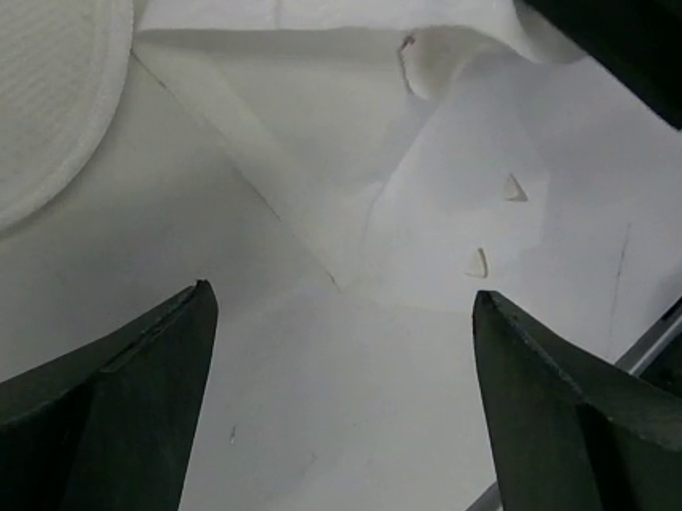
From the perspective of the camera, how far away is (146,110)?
0.218 m

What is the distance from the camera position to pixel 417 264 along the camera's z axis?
30.4cm

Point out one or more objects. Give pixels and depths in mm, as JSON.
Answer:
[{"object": "bra", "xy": [339, 16], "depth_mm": 200}]

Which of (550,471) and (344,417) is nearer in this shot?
(550,471)

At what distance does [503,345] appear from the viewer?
117 mm

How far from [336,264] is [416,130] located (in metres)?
0.081

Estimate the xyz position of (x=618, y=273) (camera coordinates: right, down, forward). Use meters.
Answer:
(0.195, 0.013, 0.431)

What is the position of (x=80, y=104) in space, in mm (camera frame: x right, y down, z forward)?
(-84, -49, 202)

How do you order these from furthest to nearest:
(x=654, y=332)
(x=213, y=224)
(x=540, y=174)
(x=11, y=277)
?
(x=654, y=332)
(x=540, y=174)
(x=213, y=224)
(x=11, y=277)

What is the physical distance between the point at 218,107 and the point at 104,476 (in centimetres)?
16.8

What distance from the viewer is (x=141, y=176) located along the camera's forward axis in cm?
21.8

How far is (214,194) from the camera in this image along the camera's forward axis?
23.6cm

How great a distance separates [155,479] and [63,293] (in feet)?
0.358

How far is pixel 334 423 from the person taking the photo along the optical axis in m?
0.274

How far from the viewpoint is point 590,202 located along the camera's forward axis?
1.328 ft

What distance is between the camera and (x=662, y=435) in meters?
0.065

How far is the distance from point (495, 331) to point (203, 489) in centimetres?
15.4

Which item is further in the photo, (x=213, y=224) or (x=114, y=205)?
(x=213, y=224)
